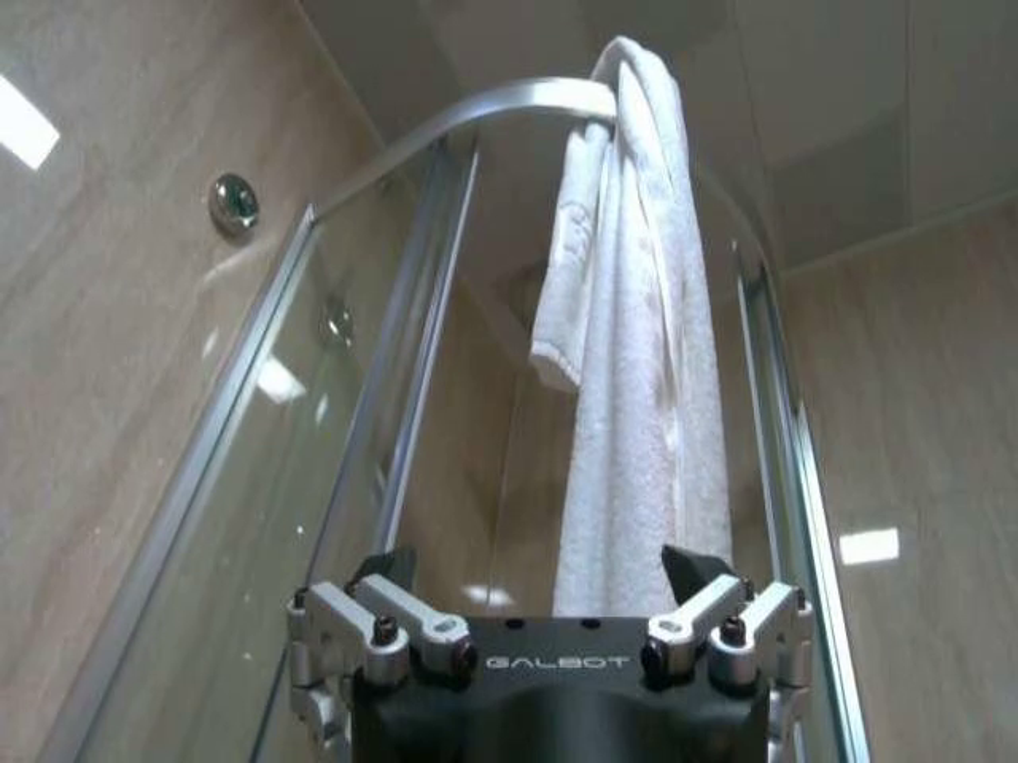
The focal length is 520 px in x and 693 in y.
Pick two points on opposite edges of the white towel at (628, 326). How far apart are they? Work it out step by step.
Physical size ≈ 22.0 cm
Edges: (532, 335), (710, 319)
Size in the image = √((710 − 532)² + (335 − 319)²) = 179 px
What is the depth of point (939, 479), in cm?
107.1
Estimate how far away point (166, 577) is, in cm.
75.3
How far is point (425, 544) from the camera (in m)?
1.301
